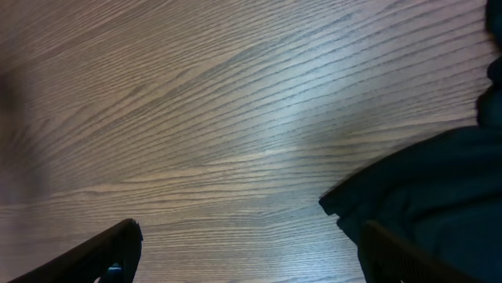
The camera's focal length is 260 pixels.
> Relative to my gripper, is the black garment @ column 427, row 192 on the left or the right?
right
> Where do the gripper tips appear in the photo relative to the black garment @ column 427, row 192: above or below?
below
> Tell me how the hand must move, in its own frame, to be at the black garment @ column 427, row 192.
6.8 inches right, 3.0 inches down, 5.2 inches forward
